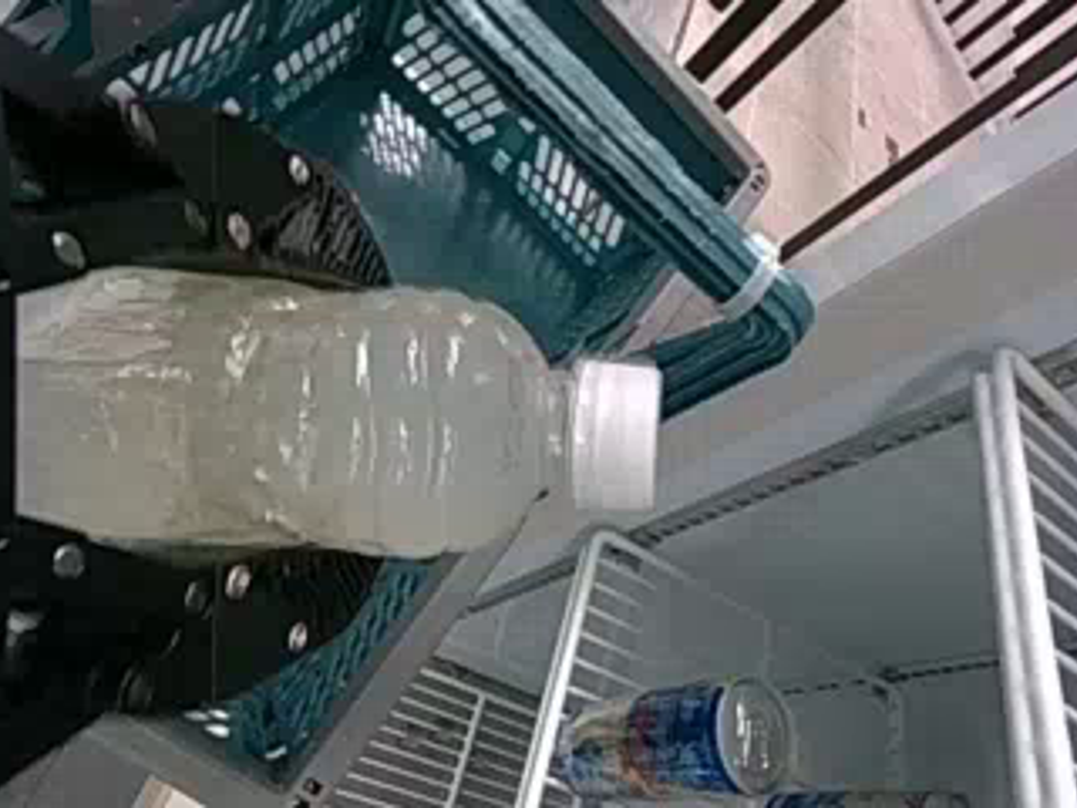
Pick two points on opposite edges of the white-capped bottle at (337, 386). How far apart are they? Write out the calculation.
True span ≈ 5.0 cm
Endpoints: (335, 546), (339, 290)
Span in pixels = √((339 − 335)² + (546 − 290)²) = 256 px
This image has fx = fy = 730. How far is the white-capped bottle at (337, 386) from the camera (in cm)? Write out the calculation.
Depth = focal length × true span ÷ span in pixels = 730 × 5.0 ÷ 256 = 14.3 cm
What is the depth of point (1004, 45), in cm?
271.4
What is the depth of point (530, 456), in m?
0.15
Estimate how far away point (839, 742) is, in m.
0.61
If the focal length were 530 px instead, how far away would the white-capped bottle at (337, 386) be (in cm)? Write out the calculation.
Depth = focal length × true span ÷ span in pixels = 530 × 5.0 ÷ 256 = 10.4 cm
